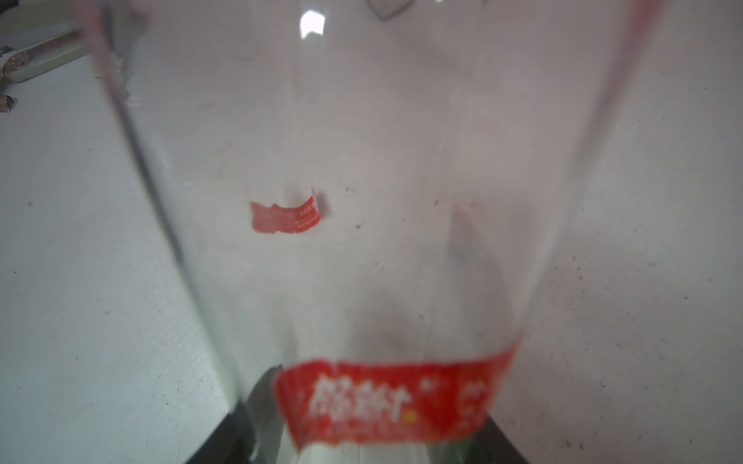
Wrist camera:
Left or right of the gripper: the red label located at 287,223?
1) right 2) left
2

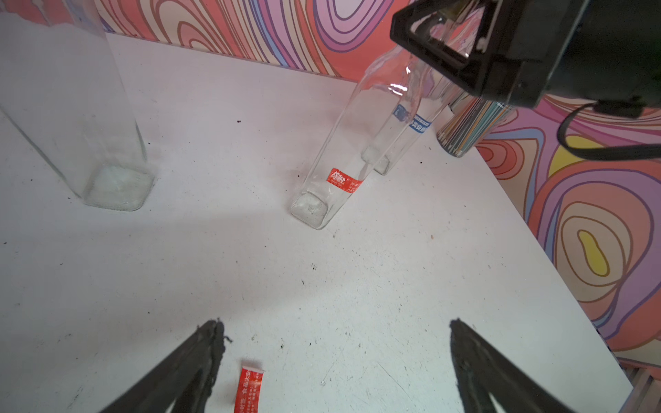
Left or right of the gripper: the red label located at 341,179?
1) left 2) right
2

